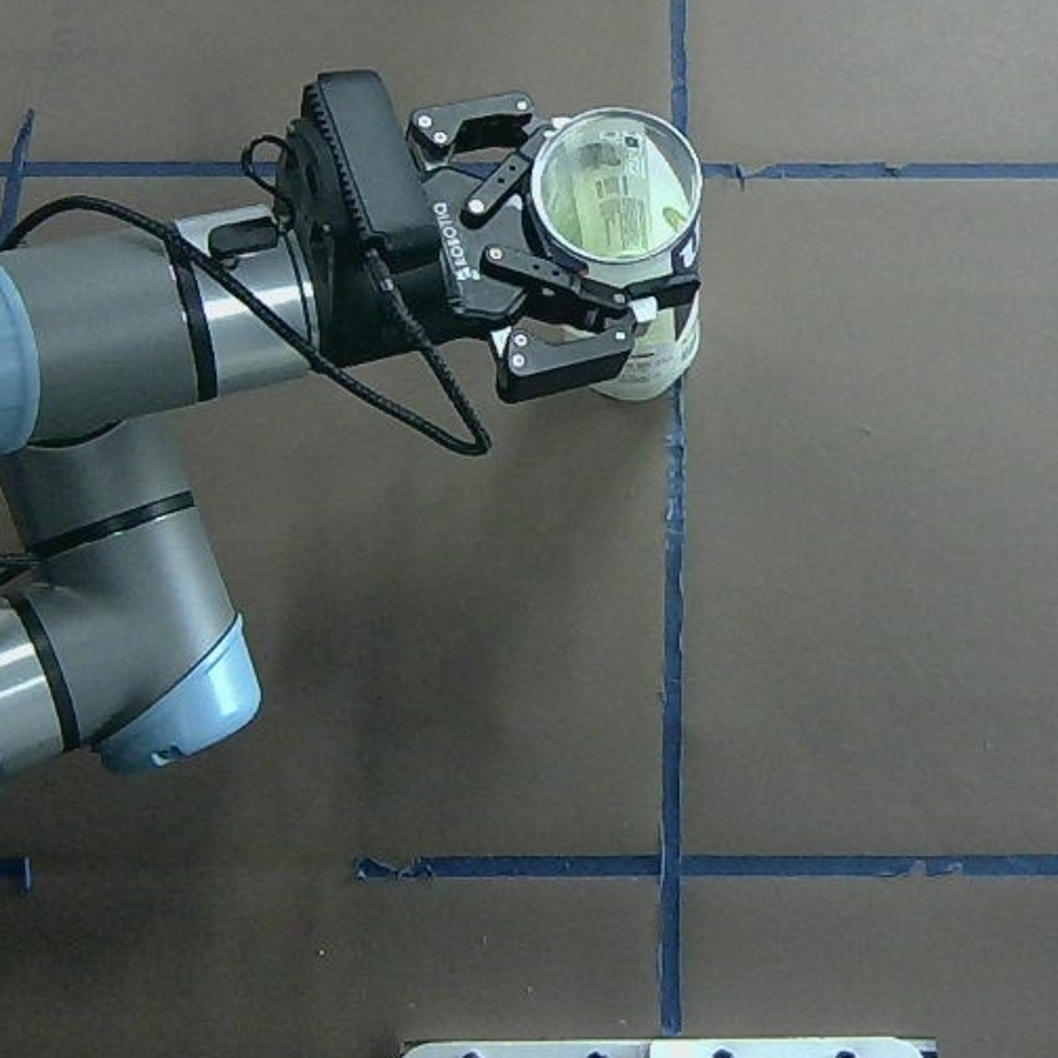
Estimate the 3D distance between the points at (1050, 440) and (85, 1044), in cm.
59.0
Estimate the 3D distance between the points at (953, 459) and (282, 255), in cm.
40.7
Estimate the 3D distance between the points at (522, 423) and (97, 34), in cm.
37.9
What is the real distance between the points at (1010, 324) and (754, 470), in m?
0.175
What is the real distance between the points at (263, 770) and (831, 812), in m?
0.297
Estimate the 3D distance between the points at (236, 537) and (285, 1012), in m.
0.246
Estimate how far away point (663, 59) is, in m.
0.930
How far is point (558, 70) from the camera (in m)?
0.925
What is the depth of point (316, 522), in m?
0.820
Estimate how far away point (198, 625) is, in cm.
65.6
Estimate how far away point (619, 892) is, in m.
0.752
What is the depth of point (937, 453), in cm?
83.5
